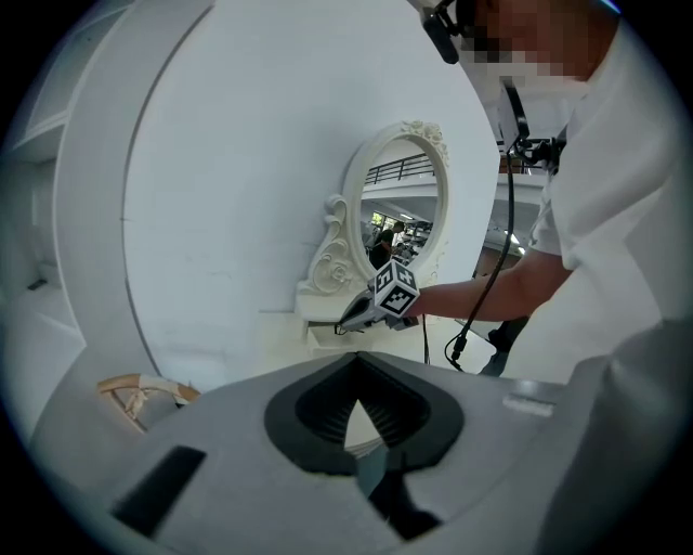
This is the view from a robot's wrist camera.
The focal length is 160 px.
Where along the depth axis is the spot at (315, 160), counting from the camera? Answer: It's roughly 44 cm from the lens.
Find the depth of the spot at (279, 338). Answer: It's roughly 46 cm from the lens.
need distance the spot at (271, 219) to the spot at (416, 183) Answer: About 64 cm apart.
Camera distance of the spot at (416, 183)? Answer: 67 cm.
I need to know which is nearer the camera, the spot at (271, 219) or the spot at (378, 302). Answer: Going with the spot at (378, 302).
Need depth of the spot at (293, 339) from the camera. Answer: It's about 47 cm away.
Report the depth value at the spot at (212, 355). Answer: It's about 52 cm away.
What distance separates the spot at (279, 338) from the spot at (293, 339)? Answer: About 4 cm.
